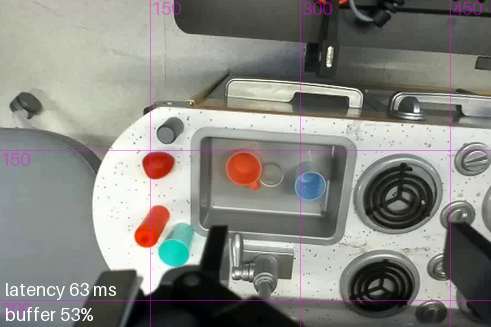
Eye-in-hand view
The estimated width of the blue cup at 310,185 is 2 in.
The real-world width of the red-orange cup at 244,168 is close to 2 in.
